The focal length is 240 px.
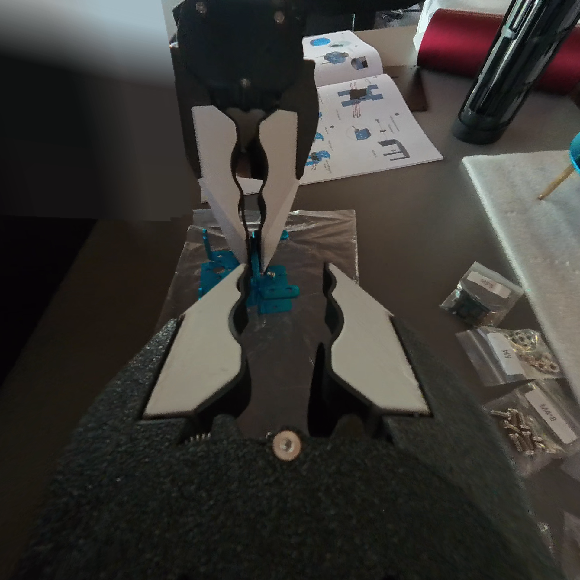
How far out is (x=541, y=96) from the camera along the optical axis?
0.322 metres

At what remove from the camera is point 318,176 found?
289mm

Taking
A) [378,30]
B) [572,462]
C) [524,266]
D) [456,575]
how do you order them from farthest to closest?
[378,30] > [524,266] > [572,462] > [456,575]

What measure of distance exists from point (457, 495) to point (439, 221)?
0.829 ft

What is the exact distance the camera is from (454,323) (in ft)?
0.633

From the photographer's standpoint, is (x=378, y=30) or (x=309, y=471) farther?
(x=378, y=30)

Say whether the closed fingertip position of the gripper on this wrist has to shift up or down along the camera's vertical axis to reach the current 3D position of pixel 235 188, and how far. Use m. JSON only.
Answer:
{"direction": "up", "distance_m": 0.047}

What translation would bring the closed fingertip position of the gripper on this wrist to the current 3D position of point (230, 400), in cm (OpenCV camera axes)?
(-1.6, 4.7, -8.3)

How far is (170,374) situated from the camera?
7.1 cm

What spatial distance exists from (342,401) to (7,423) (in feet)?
0.883

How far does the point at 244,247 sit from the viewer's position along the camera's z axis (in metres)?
0.154

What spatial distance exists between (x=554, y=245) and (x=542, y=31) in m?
0.183

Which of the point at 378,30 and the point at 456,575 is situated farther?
the point at 378,30

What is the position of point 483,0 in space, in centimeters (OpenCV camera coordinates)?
(27.5, -41.1, 34.5)

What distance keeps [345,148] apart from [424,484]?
34.3 cm

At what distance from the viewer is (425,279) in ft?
0.700

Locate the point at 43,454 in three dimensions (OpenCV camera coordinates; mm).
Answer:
(-177, 118, 174)

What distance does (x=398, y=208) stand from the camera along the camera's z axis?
0.255 meters

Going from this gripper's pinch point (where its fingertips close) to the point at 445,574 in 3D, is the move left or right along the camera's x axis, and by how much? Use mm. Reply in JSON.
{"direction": "right", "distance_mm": 24}

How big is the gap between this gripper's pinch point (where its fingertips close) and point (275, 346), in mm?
77

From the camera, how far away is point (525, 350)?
0.176 m

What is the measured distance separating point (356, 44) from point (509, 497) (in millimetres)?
607

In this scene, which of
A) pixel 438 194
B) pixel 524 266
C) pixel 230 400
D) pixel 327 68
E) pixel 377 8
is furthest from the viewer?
pixel 377 8

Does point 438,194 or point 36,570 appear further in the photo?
point 438,194

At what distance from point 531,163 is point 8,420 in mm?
536

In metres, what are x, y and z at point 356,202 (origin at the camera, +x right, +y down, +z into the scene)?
(0.073, -0.095, 0.264)

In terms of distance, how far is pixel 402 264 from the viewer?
0.223m
